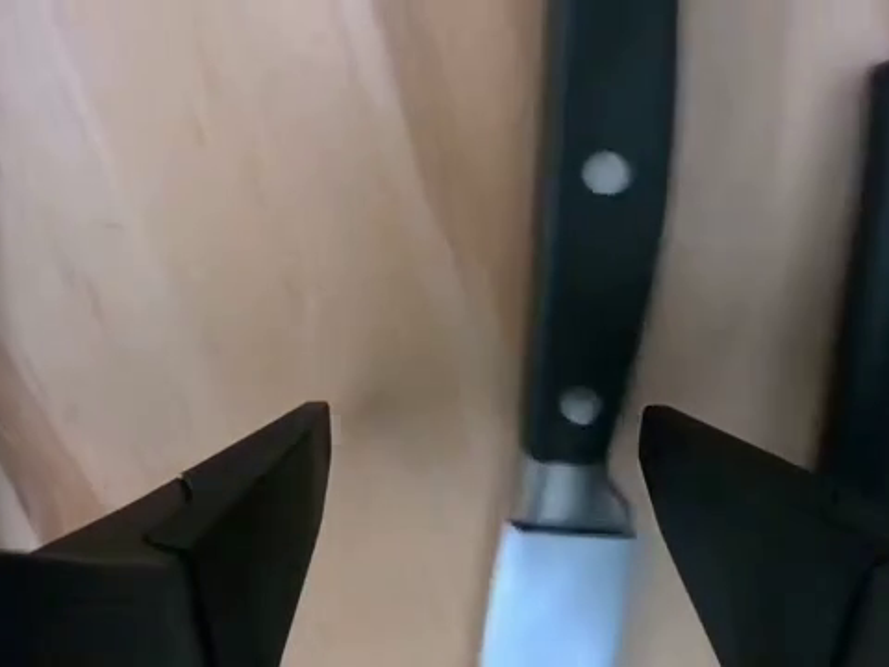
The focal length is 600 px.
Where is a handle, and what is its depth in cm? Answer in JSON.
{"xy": [612, 36], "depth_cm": 8.8}
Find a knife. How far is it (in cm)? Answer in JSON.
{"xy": [567, 538], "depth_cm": 10.8}
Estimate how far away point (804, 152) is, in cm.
10.5
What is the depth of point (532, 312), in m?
0.10
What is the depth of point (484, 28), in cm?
10.0
